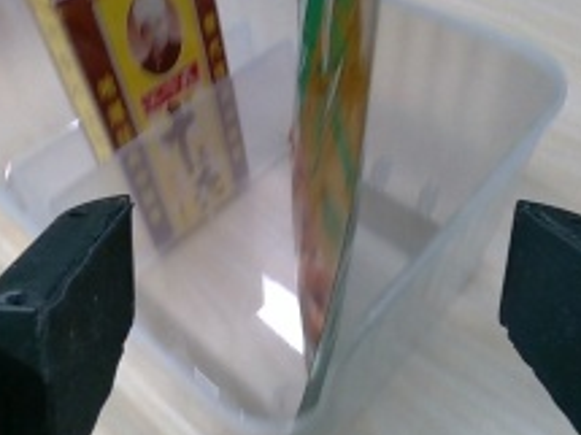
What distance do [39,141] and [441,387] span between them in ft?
0.76

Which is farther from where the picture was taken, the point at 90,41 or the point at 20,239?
the point at 20,239

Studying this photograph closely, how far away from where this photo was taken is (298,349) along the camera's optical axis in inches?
8.97

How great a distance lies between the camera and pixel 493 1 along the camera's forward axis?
0.38 m

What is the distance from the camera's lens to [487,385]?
217mm

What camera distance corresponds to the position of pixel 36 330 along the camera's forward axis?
0.06 meters

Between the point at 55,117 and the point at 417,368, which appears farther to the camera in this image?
the point at 55,117

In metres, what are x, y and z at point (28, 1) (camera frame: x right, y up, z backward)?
(-0.082, 0.068, -0.177)

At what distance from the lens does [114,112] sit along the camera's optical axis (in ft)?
0.66

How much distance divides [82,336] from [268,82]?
0.646 ft

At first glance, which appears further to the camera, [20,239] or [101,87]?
[20,239]

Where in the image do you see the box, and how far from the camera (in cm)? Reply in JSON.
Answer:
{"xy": [149, 71], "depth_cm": 20.2}

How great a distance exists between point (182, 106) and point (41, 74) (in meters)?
0.11

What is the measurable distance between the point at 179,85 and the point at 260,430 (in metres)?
0.13

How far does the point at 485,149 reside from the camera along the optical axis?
0.744 feet

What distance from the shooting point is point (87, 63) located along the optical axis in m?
0.18

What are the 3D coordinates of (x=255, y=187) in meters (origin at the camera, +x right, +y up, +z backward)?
(-0.017, 0.014, -0.283)

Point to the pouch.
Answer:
(333, 139)

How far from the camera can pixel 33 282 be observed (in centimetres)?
6.9
